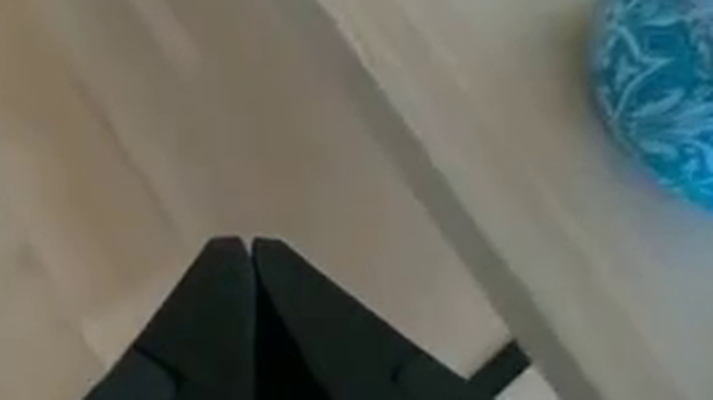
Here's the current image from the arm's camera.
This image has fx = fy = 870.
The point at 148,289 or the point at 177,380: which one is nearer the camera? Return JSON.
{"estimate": "point at 177,380"}
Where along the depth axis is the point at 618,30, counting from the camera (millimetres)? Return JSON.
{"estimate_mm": 178}
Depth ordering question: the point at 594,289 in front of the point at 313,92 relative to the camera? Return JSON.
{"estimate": true}
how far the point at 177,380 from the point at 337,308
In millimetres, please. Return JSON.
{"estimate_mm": 22}
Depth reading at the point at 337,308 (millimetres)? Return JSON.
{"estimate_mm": 88}
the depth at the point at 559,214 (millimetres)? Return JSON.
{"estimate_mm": 174}
